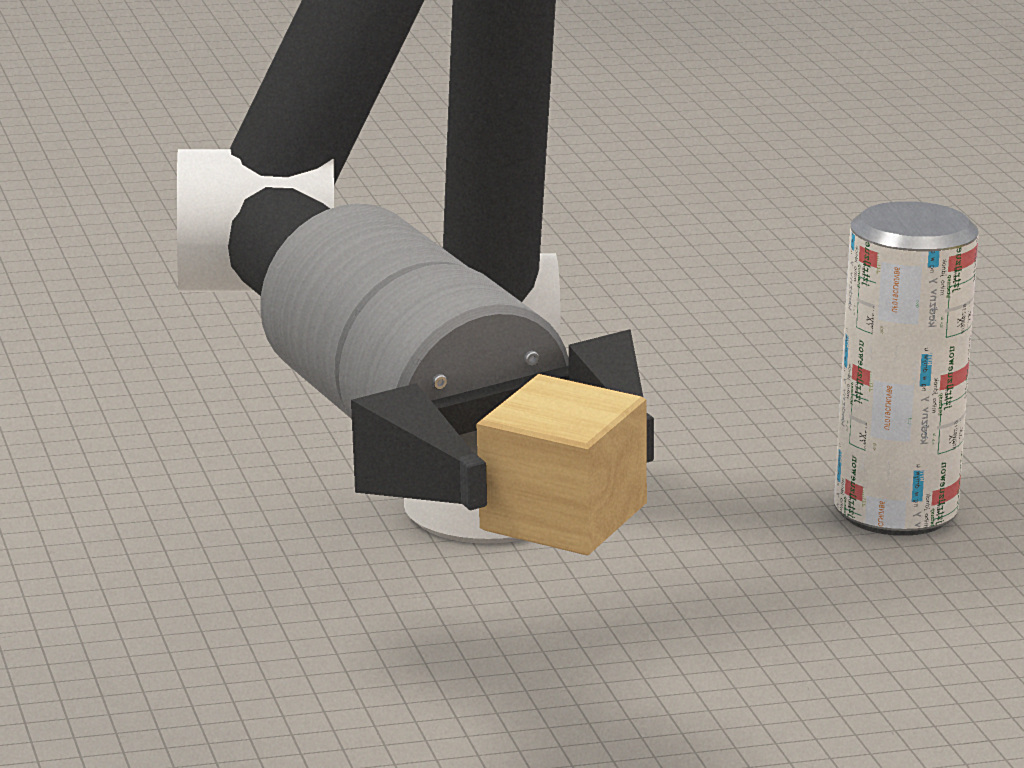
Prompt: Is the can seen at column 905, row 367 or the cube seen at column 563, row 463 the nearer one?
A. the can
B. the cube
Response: B

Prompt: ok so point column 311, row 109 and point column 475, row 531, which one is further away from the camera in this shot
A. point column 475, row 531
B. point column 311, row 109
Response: A

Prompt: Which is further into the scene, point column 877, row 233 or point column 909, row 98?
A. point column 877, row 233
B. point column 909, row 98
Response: B

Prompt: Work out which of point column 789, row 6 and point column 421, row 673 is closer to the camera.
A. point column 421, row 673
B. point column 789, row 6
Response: A

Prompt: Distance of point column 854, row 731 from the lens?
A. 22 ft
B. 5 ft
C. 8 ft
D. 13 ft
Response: B

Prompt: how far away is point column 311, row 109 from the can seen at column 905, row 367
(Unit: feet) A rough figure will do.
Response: 1 ft

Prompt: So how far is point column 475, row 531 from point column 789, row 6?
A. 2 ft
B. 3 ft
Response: B

